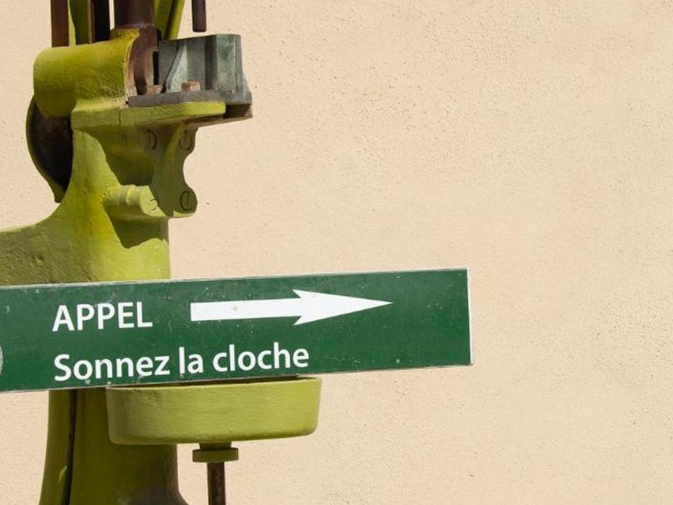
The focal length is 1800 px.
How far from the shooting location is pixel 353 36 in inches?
116

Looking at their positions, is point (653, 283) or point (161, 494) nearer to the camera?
point (161, 494)

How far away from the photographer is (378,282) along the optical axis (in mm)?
2013

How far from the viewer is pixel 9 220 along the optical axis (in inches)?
115

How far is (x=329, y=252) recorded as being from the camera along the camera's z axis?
292 centimetres

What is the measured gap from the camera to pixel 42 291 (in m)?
1.97

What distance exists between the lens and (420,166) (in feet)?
9.61

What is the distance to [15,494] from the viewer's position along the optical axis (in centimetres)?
289

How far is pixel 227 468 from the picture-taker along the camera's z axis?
9.43 ft

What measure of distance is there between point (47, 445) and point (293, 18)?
96 centimetres

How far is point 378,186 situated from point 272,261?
0.21m

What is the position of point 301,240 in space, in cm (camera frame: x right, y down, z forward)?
(-6, -2, 292)

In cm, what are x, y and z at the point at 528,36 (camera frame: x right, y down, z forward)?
(31, -35, 293)

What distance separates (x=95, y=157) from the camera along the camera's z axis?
208 cm

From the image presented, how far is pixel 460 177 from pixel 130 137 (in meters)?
0.96

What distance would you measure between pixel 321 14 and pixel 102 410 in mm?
1031

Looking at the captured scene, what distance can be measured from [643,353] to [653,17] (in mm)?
553

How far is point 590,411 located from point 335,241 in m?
0.50

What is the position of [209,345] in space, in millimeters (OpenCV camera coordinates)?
(-139, 102, 1983)

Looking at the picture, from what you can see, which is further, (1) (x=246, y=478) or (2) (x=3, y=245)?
(1) (x=246, y=478)
